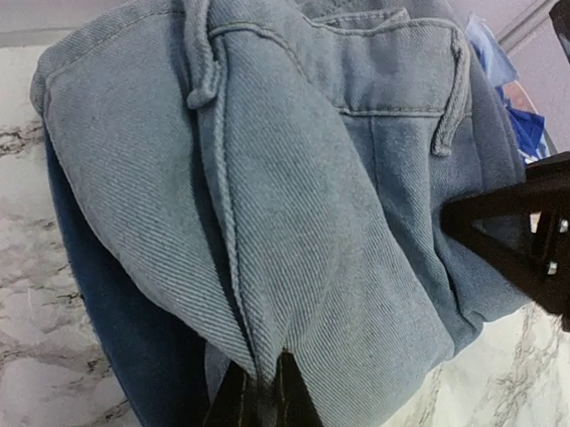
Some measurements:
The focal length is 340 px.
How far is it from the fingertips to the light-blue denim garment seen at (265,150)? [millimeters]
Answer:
64
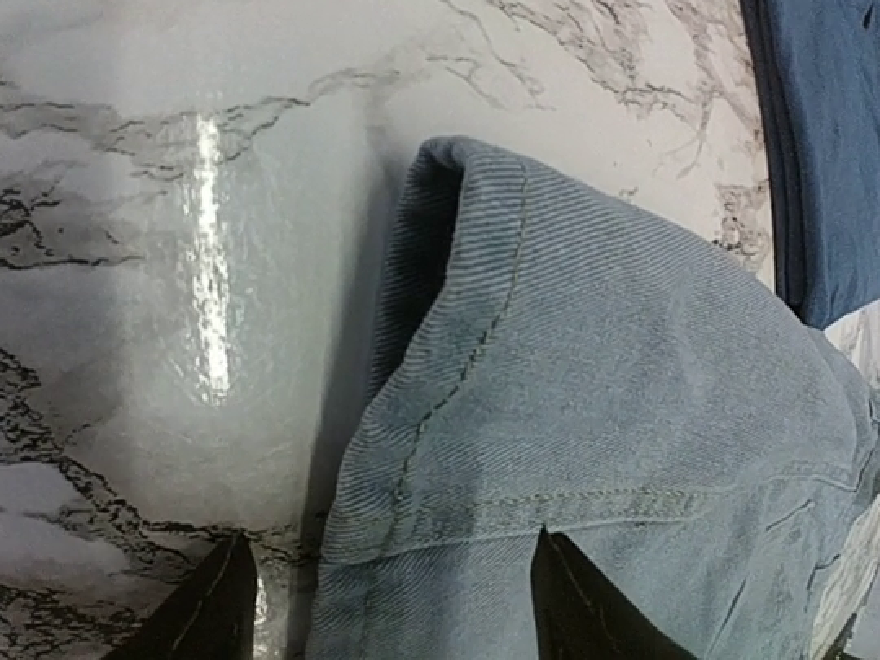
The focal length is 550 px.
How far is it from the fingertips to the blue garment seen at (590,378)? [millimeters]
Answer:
56
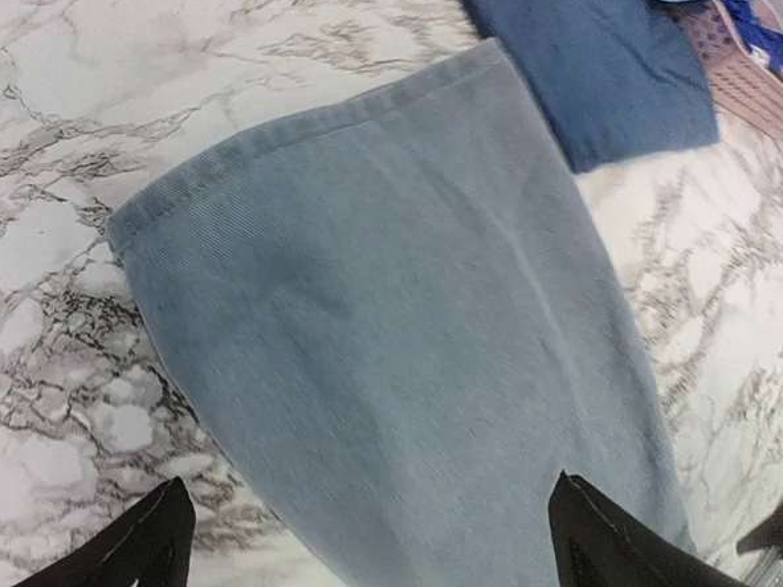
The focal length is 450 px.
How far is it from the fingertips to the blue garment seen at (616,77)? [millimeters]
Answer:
336
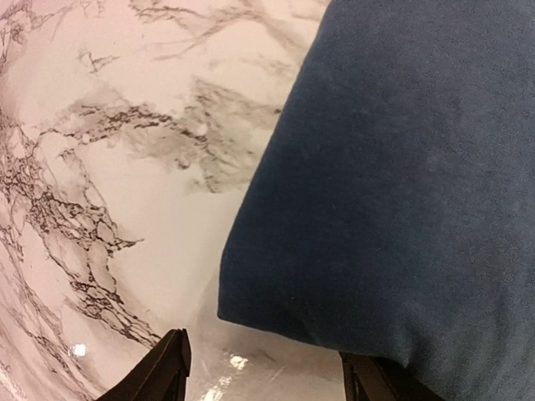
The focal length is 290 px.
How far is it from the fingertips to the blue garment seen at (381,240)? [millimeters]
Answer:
54
